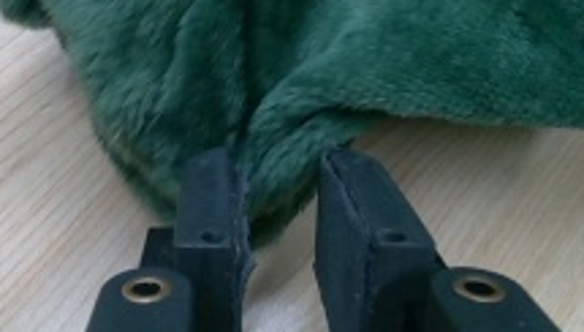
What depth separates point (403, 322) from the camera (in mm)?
79

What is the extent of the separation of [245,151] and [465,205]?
6.2cm

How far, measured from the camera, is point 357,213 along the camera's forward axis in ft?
0.275

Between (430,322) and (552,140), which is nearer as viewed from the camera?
(430,322)

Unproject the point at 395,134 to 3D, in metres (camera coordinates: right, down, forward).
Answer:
(0.025, -0.008, 0.154)

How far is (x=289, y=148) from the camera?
104mm

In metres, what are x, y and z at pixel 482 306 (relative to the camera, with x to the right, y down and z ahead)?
(0.021, 0.016, 0.070)

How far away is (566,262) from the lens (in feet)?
0.455

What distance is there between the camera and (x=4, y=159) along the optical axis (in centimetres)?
14.0

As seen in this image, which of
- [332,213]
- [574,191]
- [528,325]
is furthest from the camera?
[574,191]

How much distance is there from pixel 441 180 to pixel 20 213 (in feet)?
0.331

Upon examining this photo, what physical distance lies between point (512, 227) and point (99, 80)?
9.8cm

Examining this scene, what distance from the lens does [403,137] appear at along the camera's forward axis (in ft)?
0.503

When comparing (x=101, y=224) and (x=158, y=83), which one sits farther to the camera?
(x=101, y=224)

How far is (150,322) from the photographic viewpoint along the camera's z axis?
0.064m

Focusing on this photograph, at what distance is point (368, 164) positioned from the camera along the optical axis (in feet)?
0.319

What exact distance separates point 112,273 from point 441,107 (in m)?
0.077

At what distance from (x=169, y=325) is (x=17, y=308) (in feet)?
0.243

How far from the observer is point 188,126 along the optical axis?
0.107m

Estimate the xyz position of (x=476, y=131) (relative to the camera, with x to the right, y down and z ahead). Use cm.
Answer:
(4.6, -0.9, 15.6)

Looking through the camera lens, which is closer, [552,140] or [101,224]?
[101,224]

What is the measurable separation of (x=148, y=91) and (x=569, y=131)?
0.109 m

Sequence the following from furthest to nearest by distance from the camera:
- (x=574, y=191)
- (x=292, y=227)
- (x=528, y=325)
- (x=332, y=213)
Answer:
(x=574, y=191) > (x=292, y=227) > (x=332, y=213) > (x=528, y=325)
